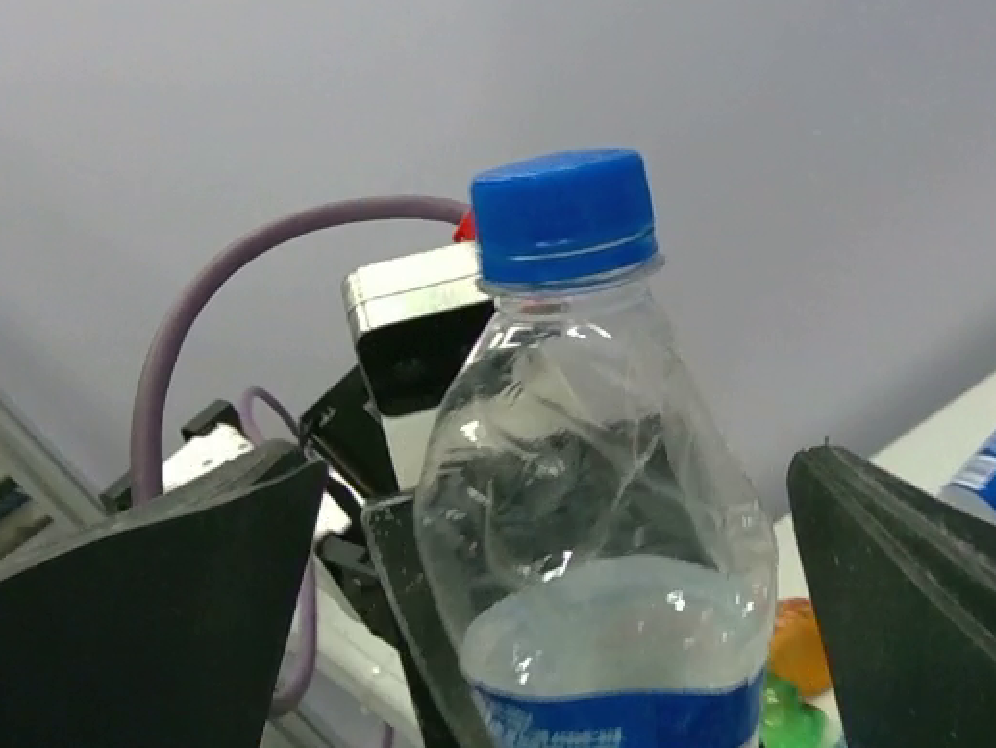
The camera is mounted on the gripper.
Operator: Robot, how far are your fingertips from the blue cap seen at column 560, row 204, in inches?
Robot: 1.8 inches
